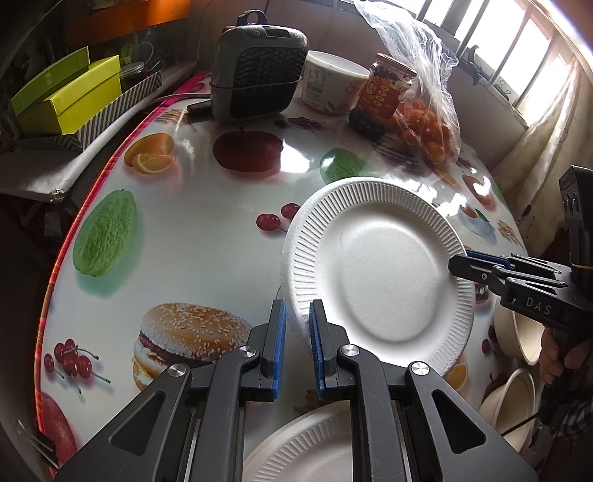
The spot at [253, 312] is how far from the camera? 158 mm.
Compare the depth of the spot at [277, 118] and the spot at [155, 311]; which is closer to the camera? The spot at [155, 311].
depth from camera for the spot at [286, 171] 231 mm.
How far off is the spot at [169, 221] from whoever took this picture? 175 mm.
What is the distance between the camera and the spot at [274, 146]? 249 mm.
